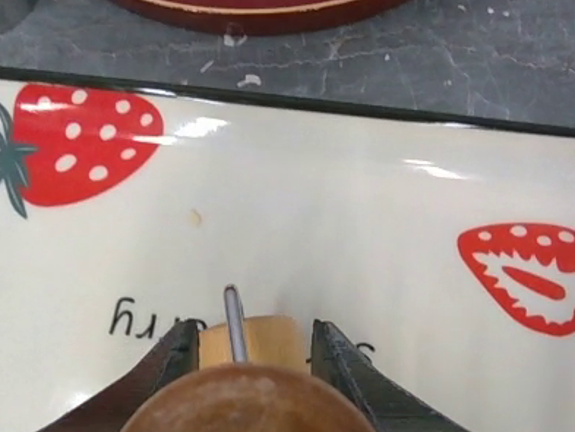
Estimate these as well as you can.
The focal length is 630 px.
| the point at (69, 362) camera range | 25 centimetres |
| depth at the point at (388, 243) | 26 centimetres |
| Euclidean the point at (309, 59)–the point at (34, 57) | 13 centimetres |
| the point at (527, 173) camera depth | 27 centimetres |
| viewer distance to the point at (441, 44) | 30 centimetres |
